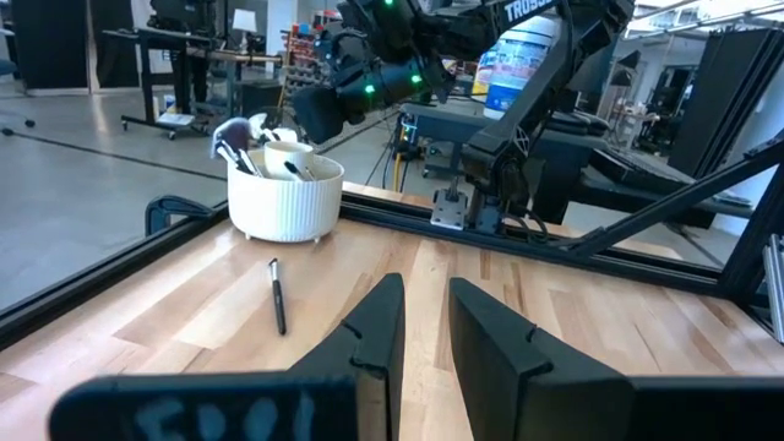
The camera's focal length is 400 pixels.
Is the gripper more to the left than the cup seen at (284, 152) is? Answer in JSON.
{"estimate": false}
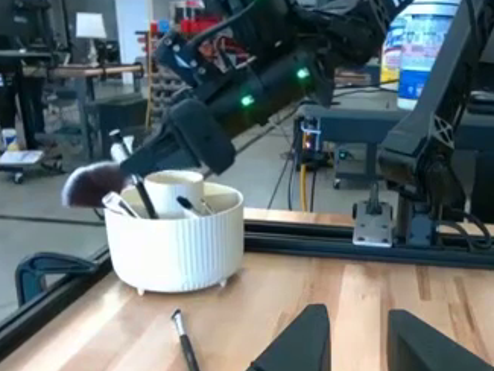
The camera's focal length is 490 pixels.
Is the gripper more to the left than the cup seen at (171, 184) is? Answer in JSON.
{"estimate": false}
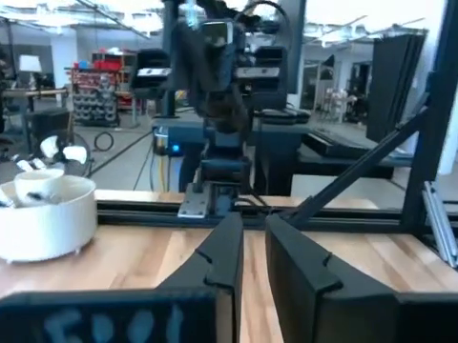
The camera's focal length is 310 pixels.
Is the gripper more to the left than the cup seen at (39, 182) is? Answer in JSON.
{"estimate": false}
